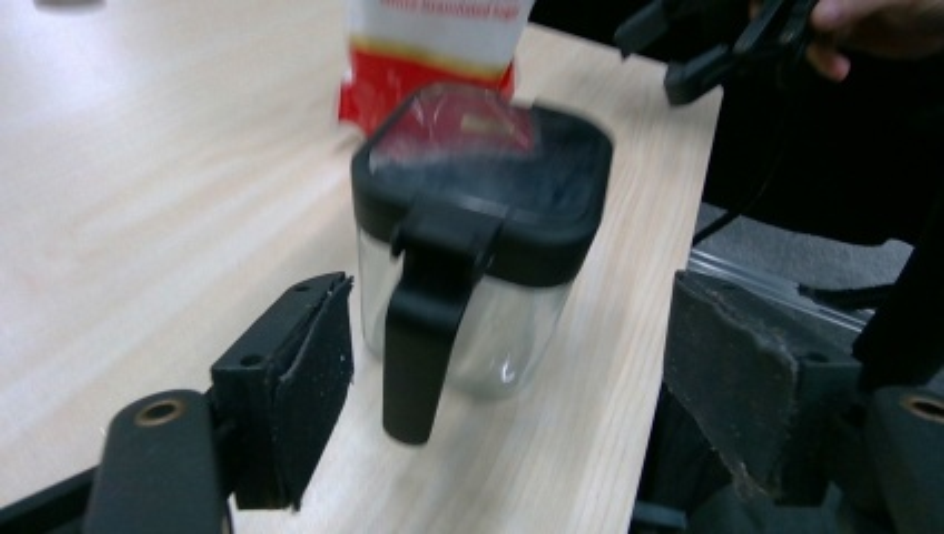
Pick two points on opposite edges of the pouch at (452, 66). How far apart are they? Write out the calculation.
Physical size: about 9.1 cm
Edges: (350, 66), (513, 66)
Apparent size = 513 - 350 = 163 px
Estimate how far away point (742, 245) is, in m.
1.315
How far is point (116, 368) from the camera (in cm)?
17.9
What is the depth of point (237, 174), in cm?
26.8
